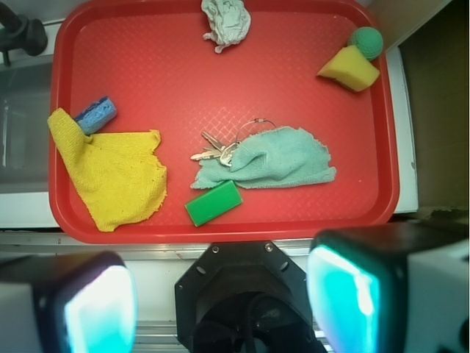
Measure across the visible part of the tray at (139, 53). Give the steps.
Real span: about 34.2 cm
Edges: (111, 121), (393, 121)
Apparent span = 393 - 111 = 282 px
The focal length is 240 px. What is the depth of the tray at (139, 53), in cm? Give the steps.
Depth = focal length * real span / apparent span = 240 * 34.2 / 282 = 29.1 cm
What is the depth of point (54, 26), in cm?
30.5
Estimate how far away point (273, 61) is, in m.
0.298
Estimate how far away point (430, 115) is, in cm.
27.7
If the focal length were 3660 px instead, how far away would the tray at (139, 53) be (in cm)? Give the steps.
Depth = focal length * real span / apparent span = 3660 * 34.2 / 282 = 443.9 cm
